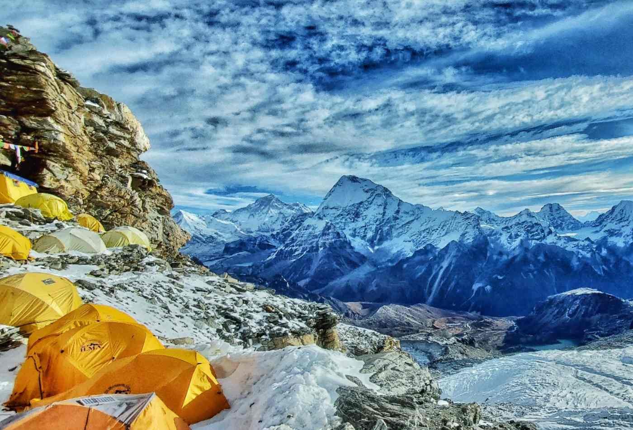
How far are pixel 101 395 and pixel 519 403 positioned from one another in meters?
93.3

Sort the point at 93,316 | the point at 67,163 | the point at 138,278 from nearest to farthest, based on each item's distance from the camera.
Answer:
the point at 93,316 → the point at 138,278 → the point at 67,163

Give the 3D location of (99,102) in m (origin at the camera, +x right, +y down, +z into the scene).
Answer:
(-31.25, -16.20, 48.78)

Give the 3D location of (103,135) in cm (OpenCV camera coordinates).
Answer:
(-2941, -1103, 4678)

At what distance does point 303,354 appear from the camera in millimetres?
10164

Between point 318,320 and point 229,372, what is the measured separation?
1573cm

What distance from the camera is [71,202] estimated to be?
3916 centimetres

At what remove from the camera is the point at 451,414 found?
27.1ft

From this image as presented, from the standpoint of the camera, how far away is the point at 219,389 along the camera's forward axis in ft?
31.6

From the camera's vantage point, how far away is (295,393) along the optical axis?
805 cm

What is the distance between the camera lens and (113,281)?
74.4 feet

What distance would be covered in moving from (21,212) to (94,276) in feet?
41.8

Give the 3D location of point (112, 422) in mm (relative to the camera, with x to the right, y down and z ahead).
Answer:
(-3796, 3847, 6293)

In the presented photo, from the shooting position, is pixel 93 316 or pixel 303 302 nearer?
pixel 93 316

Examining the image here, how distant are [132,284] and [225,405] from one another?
1660 cm

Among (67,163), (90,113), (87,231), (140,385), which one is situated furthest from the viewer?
(90,113)

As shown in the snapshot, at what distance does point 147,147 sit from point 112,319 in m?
53.7

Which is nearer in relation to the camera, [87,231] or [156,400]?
[156,400]

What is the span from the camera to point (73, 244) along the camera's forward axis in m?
26.9

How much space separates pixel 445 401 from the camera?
11.7 meters

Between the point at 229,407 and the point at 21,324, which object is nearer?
the point at 229,407

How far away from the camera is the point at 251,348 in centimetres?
1373

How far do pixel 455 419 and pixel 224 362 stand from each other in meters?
7.33
